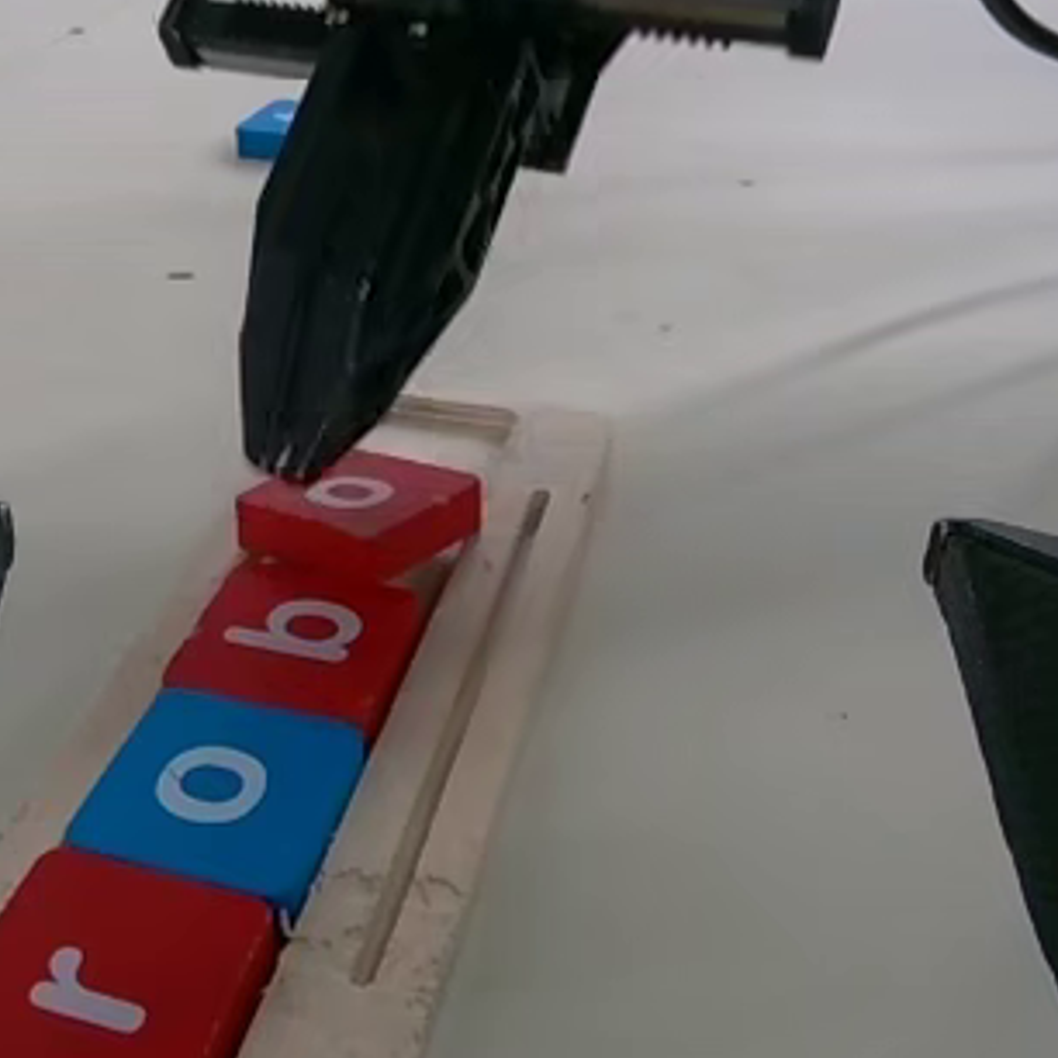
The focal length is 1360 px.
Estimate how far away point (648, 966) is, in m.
0.177
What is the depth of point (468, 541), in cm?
24.7
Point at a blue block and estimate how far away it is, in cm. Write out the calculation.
Location: (226, 793)
Edges: (117, 756), (338, 825)
Size in pixels = sqrt((338 - 117)**2 + (825 - 756)**2) = 232 px
True size ~ 3.4 cm
Depth = focal length * true size / size in pixels = 1360 * 3.4 / 232 = 19.9 cm
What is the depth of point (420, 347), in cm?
21.9
